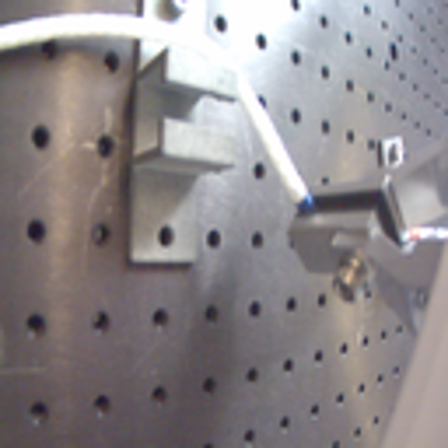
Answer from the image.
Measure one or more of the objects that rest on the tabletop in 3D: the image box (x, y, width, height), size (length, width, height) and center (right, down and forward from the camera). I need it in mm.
1. gray metal bracket: [130, 46, 108, 216], [55, 29, 28], [-16, -16, 132] mm

